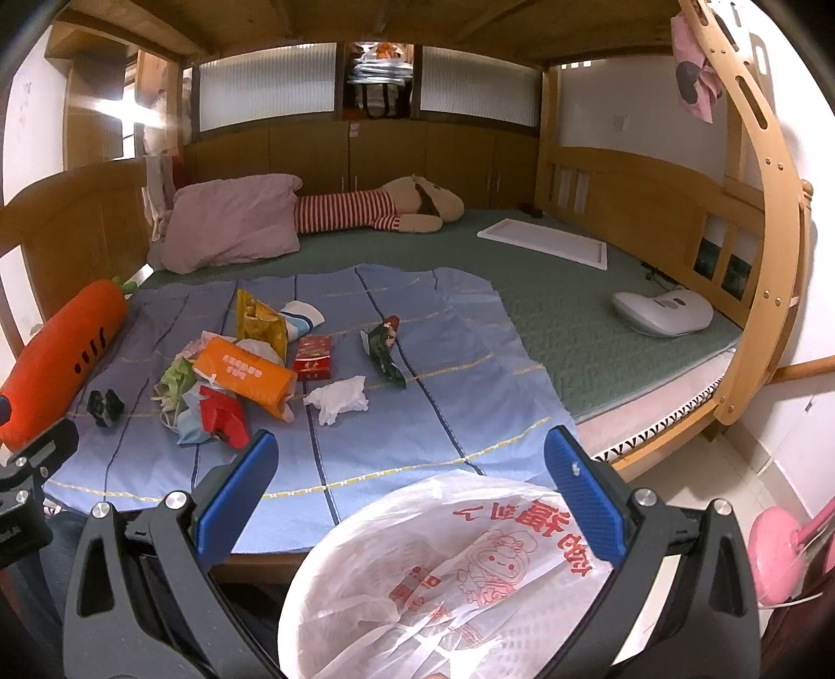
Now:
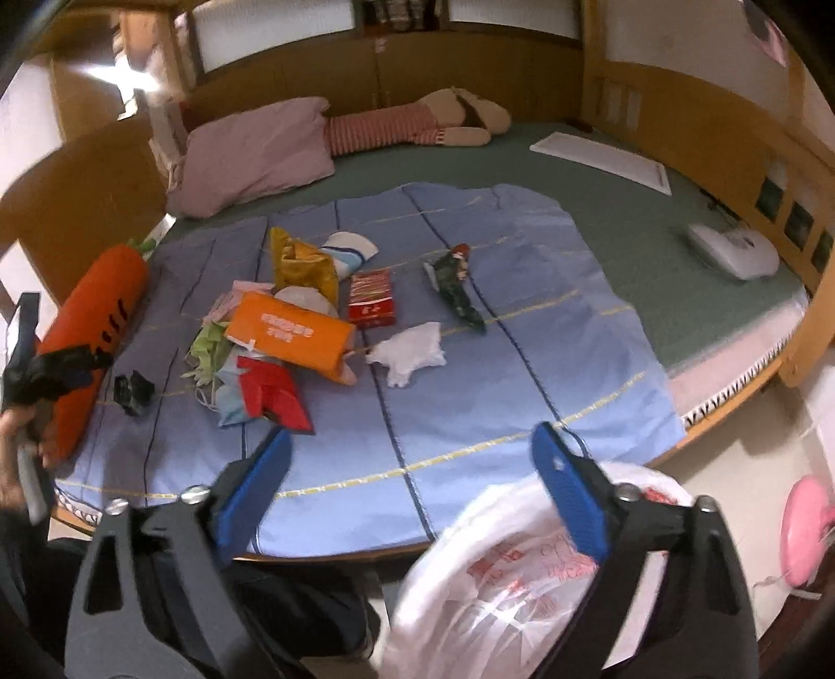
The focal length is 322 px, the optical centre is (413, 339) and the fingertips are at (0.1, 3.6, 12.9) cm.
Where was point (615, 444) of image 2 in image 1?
[515, 475]
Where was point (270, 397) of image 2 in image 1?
[223, 422]
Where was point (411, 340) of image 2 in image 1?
[340, 388]
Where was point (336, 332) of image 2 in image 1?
[281, 376]
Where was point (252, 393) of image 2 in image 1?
[209, 415]
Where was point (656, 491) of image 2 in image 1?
[552, 507]
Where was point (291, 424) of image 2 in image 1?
[237, 445]
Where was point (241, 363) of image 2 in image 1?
[203, 392]
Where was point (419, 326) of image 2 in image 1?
[349, 379]
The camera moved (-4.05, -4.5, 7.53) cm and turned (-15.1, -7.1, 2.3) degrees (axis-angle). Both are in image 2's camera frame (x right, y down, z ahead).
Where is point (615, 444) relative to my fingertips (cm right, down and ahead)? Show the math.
In image 1: (515, 475)
Lens distortion: too large to triangulate
Estimated depth ≈ 26.5 cm
Right of the camera ≈ 20.3 cm
Down from the camera ≈ 10.5 cm
Offset = (right, down, depth) - fingertips = (20.3, 10.5, 26.5) - (0.1, 3.6, 12.9) = (20.2, 6.9, 13.6) cm
Would closing now pinch that exact spot? no
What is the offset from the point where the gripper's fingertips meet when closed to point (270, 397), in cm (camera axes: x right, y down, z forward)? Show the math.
In image 1: (223, 422)
Lens distortion: too large to triangulate
Estimated depth ≈ 29.1 cm
Right of the camera ≈ -14.0 cm
Down from the camera ≈ 5.6 cm
Offset = (right, down, depth) - fingertips = (-14.0, 5.6, 29.1) - (0.1, 3.6, 12.9) = (-14.1, 2.0, 16.2) cm
Would closing now pinch that exact spot? no
